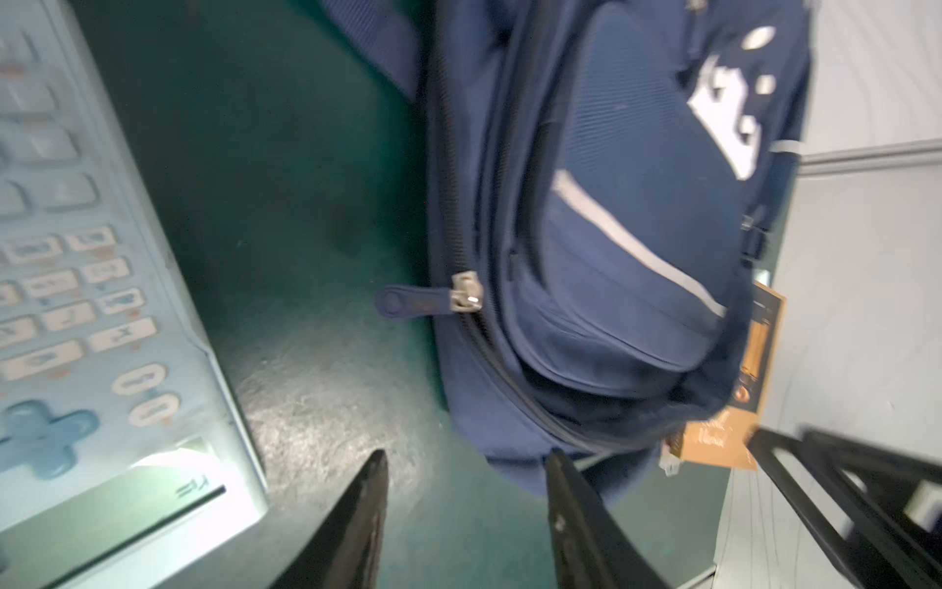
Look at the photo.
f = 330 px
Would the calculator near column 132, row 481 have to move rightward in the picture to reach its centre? yes
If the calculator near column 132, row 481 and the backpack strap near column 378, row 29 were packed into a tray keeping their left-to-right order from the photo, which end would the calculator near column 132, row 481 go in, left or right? left
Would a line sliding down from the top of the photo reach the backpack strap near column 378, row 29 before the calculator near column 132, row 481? yes
